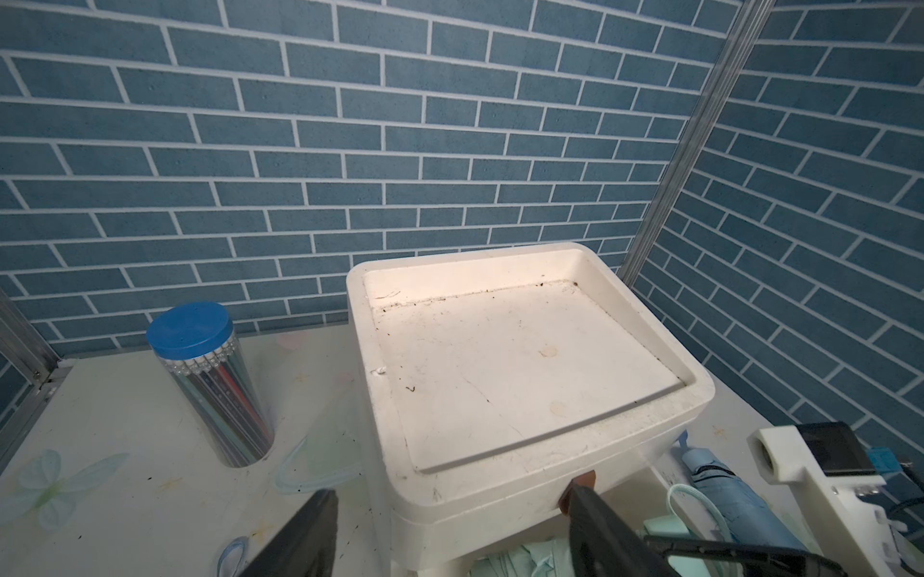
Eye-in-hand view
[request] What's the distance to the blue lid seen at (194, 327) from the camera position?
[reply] It's roughly 31.5 cm from the lens.
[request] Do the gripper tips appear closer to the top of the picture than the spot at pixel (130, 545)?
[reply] Yes.
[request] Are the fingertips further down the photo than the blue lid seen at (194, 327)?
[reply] Yes.
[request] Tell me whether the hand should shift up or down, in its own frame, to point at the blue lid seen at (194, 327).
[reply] Shift down.
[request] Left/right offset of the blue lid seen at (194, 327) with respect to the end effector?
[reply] Probably 25.1 cm to the left.
